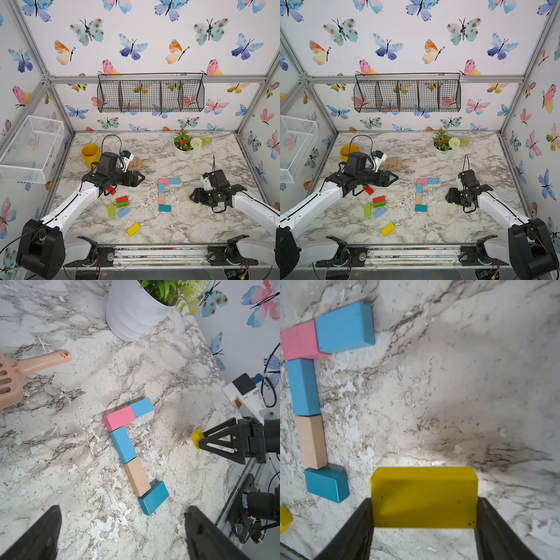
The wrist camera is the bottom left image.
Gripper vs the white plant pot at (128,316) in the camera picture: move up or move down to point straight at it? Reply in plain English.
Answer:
Should be up.
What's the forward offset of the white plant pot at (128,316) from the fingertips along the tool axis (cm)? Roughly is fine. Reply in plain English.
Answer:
30 cm along the approach axis.
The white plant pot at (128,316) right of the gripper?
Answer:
Yes.
